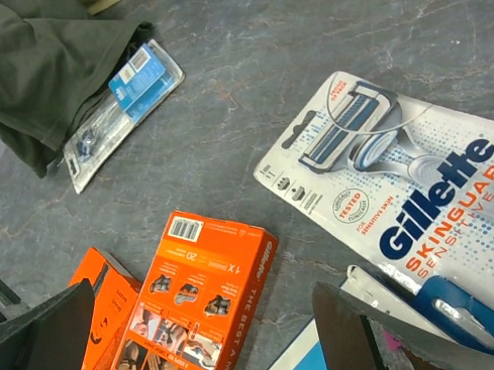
**Question:** From the viewpoint of someone looking back toward the camera, is the Gillette blister pack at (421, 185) on their left or right?
**Answer:** left

**Question:** In a horizontally flipped, selfie-style version of this photo, is the Gillette blister pack on the left or right?
**Answer:** left

